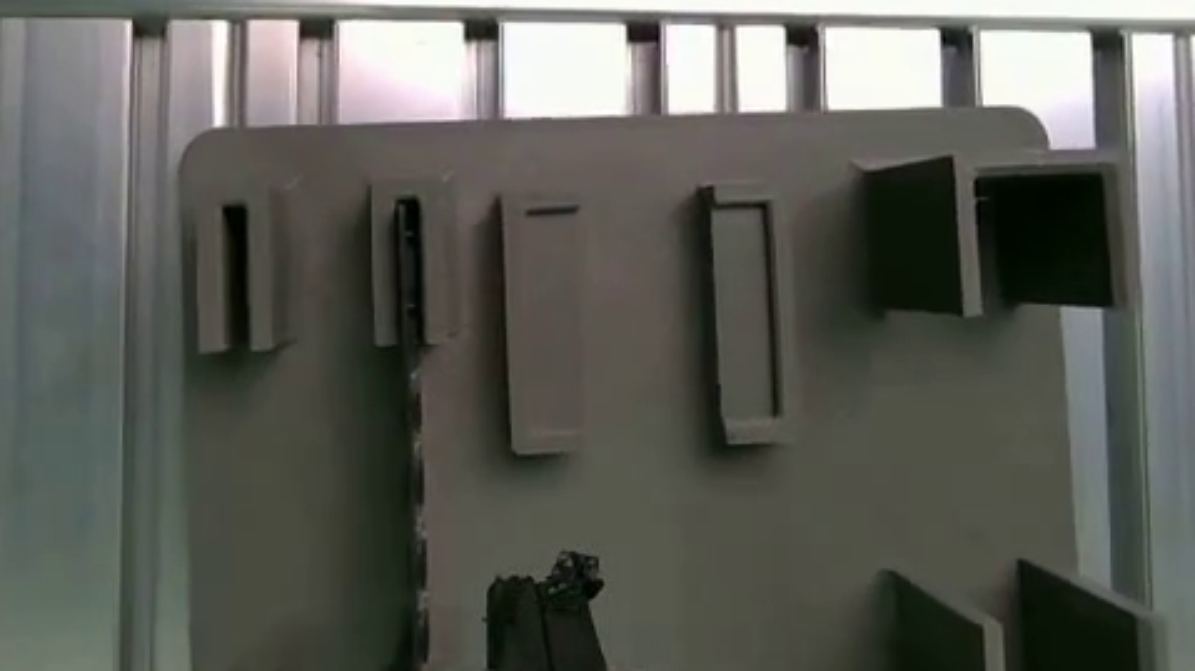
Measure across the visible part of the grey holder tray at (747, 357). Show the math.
True size ≈ 20.7 cm
Edge pixels: (191, 466), (1066, 445)
Size in pixels = √((1066 − 191)² + (466 − 445)²) = 875 px
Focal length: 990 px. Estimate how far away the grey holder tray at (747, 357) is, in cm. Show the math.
Depth = focal length × true size / size in pixels = 990 × 20.7 / 875 = 23.4 cm
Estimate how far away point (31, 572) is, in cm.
22.6
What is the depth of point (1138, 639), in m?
0.20
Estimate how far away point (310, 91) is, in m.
0.24
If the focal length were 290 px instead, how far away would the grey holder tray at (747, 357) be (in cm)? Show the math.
Depth = focal length × true size / size in pixels = 290 × 20.7 / 875 = 6.9 cm
